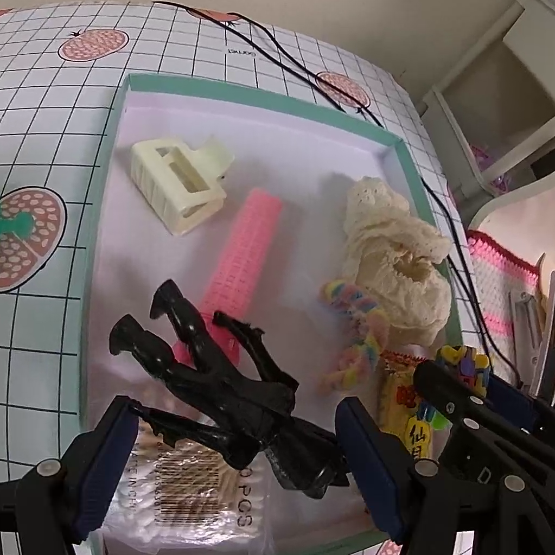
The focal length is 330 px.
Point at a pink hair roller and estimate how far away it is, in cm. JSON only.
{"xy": [243, 262], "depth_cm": 16.5}
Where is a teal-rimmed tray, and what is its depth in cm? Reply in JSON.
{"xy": [102, 186], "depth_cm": 15.8}
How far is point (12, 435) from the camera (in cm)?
13.3
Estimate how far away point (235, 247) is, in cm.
16.7
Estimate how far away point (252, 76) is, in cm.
25.0
